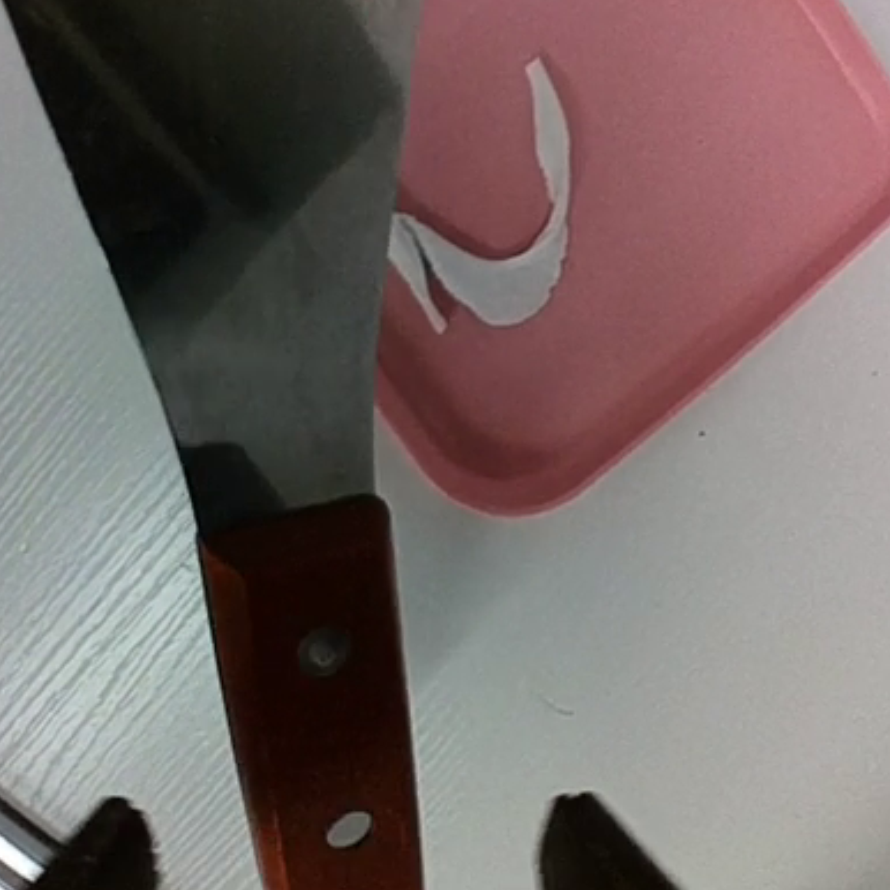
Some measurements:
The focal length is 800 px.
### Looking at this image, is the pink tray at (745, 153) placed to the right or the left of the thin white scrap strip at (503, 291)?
right

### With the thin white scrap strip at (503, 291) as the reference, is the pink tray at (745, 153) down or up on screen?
up

